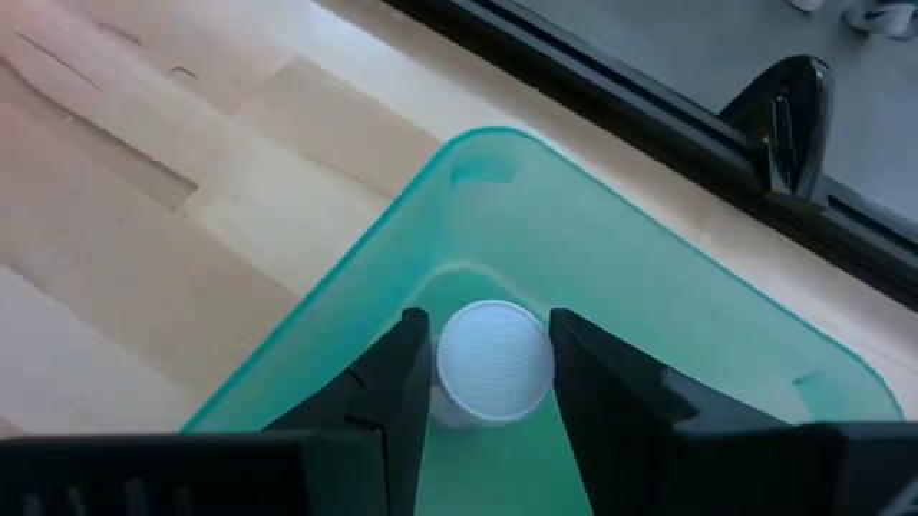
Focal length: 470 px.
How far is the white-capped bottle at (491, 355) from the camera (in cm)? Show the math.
Physical size ≈ 2.6 cm
Opposite edges: (491, 300), (491, 426)
Apparent size = 426 - 300 = 126 px
Depth = focal length · physical size / apparent size = 470 · 2.6 / 126 = 9.7 cm
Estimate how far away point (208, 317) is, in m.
0.154
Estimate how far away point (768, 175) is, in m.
0.189
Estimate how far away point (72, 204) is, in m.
0.163
